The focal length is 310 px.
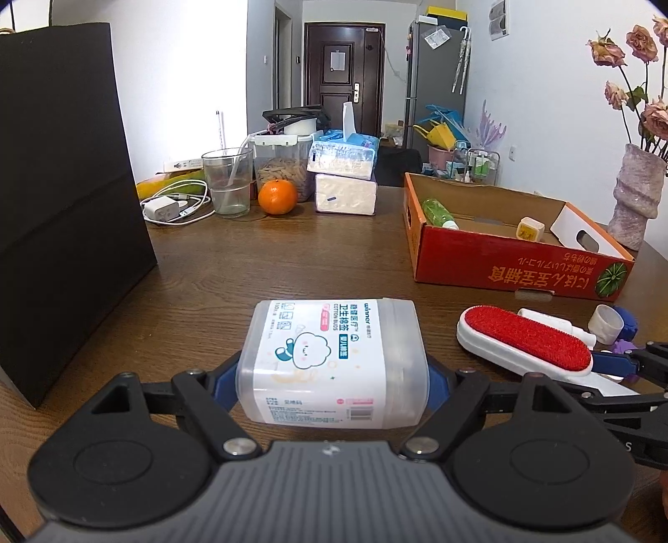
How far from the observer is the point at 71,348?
219 millimetres

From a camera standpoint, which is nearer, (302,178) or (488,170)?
(302,178)

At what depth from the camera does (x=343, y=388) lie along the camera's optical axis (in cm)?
11.7

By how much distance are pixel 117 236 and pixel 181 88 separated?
281.1cm

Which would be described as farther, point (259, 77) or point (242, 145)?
point (259, 77)

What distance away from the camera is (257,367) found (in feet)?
0.394

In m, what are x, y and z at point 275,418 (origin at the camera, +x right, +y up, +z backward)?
(-0.024, -0.059, -0.120)

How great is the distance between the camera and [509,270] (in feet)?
1.032

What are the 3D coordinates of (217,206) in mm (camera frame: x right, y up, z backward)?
(-191, 119, -483)

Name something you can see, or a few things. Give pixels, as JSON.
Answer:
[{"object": "tall black paper bag", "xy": [63, 209]}, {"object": "glass", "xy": [228, 184]}, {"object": "clear cotton bud box", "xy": [334, 364]}, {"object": "vase", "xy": [635, 196]}]

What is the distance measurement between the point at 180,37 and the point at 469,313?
3.154m

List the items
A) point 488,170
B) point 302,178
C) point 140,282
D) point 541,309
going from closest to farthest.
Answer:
point 541,309 < point 140,282 < point 302,178 < point 488,170

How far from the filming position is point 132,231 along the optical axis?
1.027ft

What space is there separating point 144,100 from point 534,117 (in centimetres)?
324.1

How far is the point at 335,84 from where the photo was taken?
13.053ft

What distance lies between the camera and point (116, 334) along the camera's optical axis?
0.257 m

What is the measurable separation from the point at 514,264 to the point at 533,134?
1.605 metres

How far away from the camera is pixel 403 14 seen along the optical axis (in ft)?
10.421
